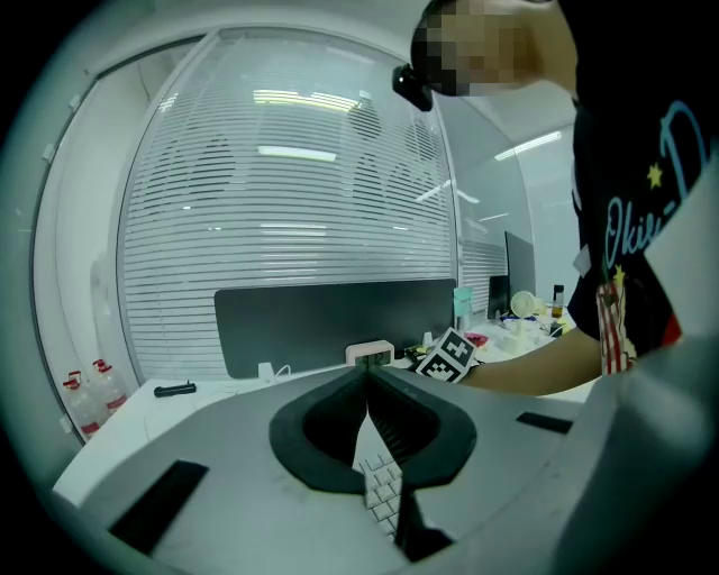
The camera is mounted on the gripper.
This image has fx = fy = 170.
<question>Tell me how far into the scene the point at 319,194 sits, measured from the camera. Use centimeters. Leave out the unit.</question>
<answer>48.6</answer>
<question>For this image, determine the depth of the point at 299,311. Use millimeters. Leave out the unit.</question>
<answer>417</answer>
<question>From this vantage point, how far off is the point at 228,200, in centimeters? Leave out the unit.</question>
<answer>37.7</answer>
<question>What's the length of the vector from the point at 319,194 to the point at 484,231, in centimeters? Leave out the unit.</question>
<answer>89.4</answer>
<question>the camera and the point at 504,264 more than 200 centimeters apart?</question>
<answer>no</answer>
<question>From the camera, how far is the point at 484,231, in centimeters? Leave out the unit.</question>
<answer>82.1</answer>
